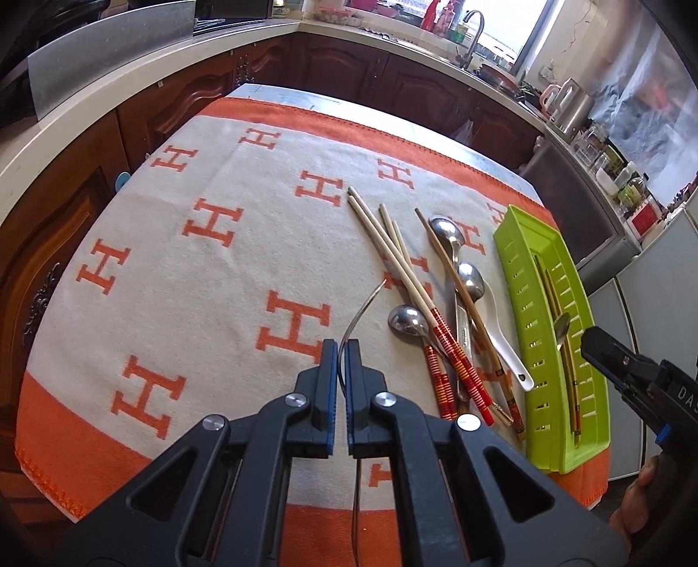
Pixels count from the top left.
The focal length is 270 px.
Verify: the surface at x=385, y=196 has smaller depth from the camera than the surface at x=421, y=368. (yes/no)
no
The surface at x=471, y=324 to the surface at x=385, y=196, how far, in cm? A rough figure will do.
16
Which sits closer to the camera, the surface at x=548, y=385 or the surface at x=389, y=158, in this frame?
surface at x=548, y=385
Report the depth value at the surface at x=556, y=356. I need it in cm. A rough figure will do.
17
